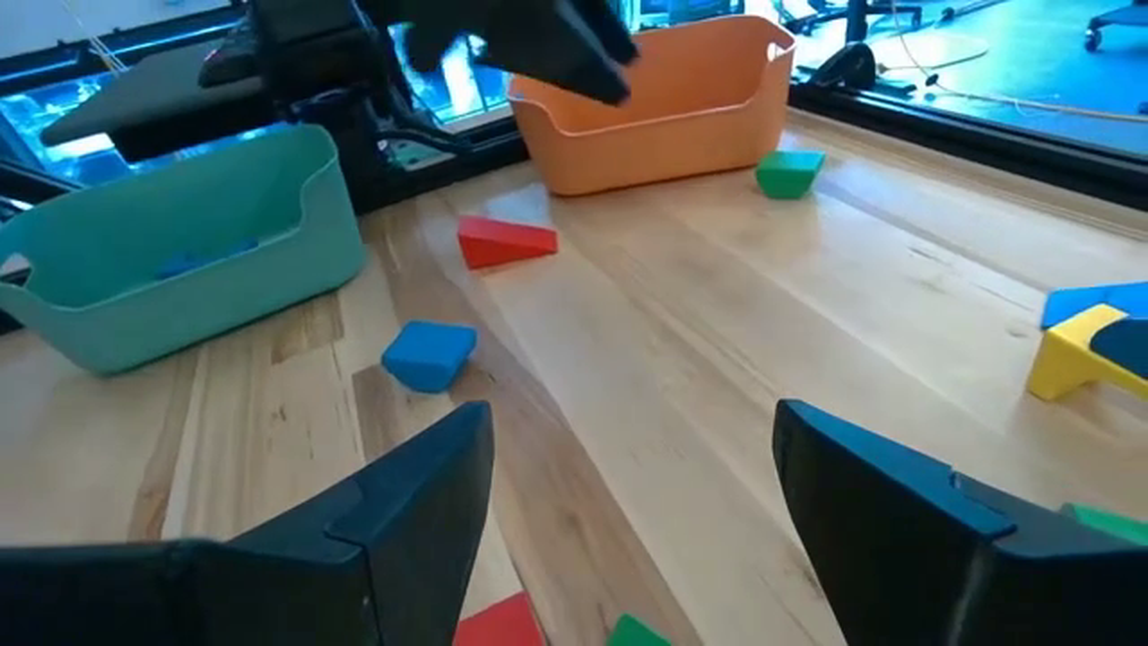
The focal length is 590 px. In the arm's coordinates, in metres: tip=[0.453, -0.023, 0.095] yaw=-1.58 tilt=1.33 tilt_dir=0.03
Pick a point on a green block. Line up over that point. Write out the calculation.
Green block: pixel (786, 169)
Where the gripper would land: below the image
Gap right in the image ≈ 0.105 m
Gap up in the image ≈ 0.280 m
Image right, in the arm's axes = (cos(yaw), sin(yaw)) = (cos(-1.58), sin(-1.58)) = (-0.009, -1.000)
Image up, in the arm's axes = (-sin(yaw), cos(yaw)) = (1.000, -0.009)
Move = gap right × image right + gap up × image up = 0.105 × (-0.009, -1.000) + 0.280 × (1.000, -0.009) = (0.279, -0.108) m
Target = tip + move = (0.453, -0.023) + (0.279, -0.108) = (0.732, -0.131) m
Length of the move = √(0.279² + (-0.108)²) = 0.299 m
Lined up to begin with (within 0.02 m)? 0.299 ≥ 0.02, so no
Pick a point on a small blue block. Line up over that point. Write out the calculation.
Small blue block: pixel (433, 347)
Where the gripper would land: below the image
Gap right in the image ≈ -0.100 m
Gap up in the image ≈ 0.148 m
Image right, in the arm's axes = (cos(yaw), sin(yaw)) = (cos(-1.58), sin(-1.58)) = (-0.009, -1.000)
Image up, in the arm's axes = (-sin(yaw), cos(yaw)) = (1.000, -0.009)
Move = gap right × image right + gap up × image up = -0.100 × (-0.009, -1.000) + 0.148 × (1.000, -0.009) = (0.149, 0.099) m
Target = tip + move = (0.453, -0.023) + (0.149, 0.099) = (0.602, 0.076) m
Length of the move = √(0.149² + 0.099²) = 0.179 m
Lined up to begin with (within 0.02 m)? 0.179 ≥ 0.02, so no
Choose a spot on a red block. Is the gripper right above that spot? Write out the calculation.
Red block: pixel (495, 243)
Where the gripper would land: below the image
Gap right in the image ≈ -0.083 m
Gap up in the image ≈ 0.255 m
Image right, in the arm's axes = (cos(yaw), sin(yaw)) = (cos(-1.58), sin(-1.58)) = (-0.009, -1.000)
Image up, in the arm's axes = (-sin(yaw), cos(yaw)) = (1.000, -0.009)
Move = gap right × image right + gap up × image up = -0.083 × (-0.009, -1.000) + 0.255 × (1.000, -0.009) = (0.256, 0.081) m
Target = tip + move = (0.453, -0.023) + (0.256, 0.081) = (0.709, 0.058) m
Length of the move = √(0.256² + 0.081²) = 0.269 m
Lined up (within 0.02 m)? 0.269 ≥ 0.02, so no
